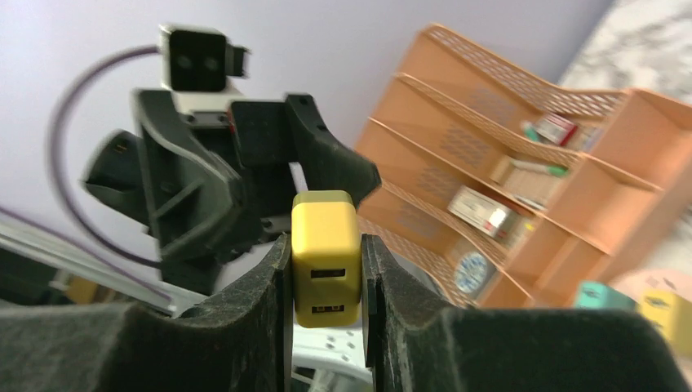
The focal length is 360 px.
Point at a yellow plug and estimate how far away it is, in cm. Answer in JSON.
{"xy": [325, 233], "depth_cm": 13.0}
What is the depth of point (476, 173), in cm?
65.1
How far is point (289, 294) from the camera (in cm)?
11.1
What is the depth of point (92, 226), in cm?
65.1
